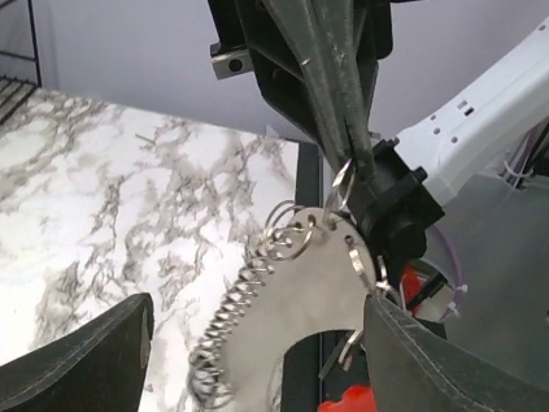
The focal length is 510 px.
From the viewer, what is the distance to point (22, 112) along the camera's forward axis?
0.655 m

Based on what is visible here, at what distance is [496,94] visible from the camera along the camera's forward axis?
0.422 metres

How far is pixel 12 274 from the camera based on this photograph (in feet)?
1.504

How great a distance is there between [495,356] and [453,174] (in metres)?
0.201

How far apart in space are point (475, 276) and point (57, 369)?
56.8 centimetres

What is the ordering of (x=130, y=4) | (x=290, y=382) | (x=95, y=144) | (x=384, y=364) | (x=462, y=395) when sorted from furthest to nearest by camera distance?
(x=130, y=4) → (x=95, y=144) → (x=290, y=382) → (x=384, y=364) → (x=462, y=395)

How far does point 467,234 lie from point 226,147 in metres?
0.334

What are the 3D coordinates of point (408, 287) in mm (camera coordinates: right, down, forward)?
(145, 89, 545)

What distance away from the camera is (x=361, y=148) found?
163 millimetres

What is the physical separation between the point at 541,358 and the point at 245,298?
449 millimetres

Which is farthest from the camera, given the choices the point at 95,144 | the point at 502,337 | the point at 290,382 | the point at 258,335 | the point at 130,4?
the point at 130,4

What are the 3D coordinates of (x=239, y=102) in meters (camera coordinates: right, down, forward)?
(-0.051, -0.150, 0.752)

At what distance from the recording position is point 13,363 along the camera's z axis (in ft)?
0.305

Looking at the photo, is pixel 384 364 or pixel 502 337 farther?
pixel 502 337

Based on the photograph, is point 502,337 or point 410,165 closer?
point 410,165

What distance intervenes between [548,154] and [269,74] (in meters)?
0.714

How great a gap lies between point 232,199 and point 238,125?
20.2 cm

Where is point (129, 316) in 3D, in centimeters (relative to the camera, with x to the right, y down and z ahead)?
(-3.6, 2.7, 12.5)

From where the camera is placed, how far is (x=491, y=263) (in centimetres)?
60.8

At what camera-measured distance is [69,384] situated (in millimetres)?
89

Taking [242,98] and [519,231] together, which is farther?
[242,98]

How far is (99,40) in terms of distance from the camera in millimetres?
707

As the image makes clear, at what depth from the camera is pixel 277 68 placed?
0.213 m
